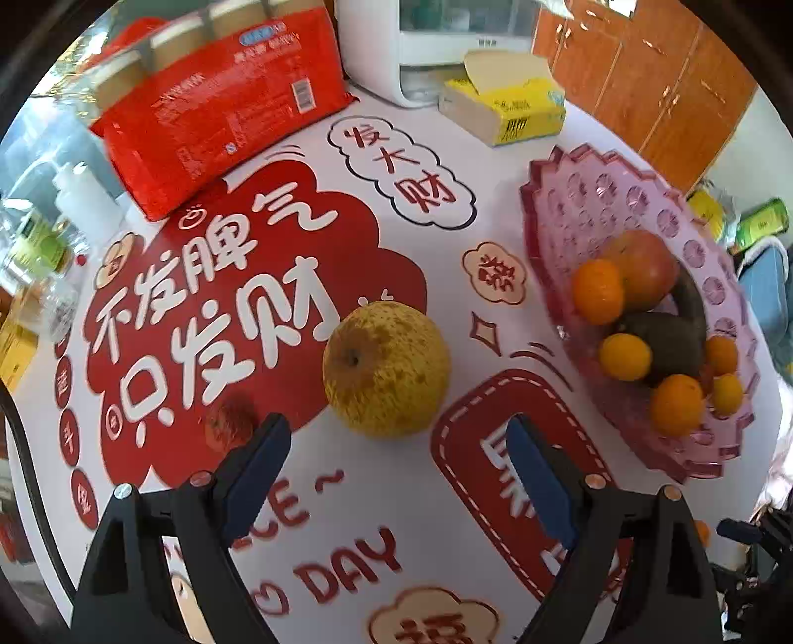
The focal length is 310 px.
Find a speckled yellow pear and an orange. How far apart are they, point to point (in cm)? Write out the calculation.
Speckled yellow pear: at (386, 358), depth ≈ 13.5 cm
Orange: at (598, 296), depth ≈ 16.0 cm
Offset in the image plane ≈ 13.7 cm
Depth offset = 16.0 - 13.5 = 2.5 cm
Distance = √(offset in the image plane² + depth offset²) = √(13.7² + 2.5²) = 13.9 cm
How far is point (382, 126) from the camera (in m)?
0.293
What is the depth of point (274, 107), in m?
0.241
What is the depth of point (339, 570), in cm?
14.5
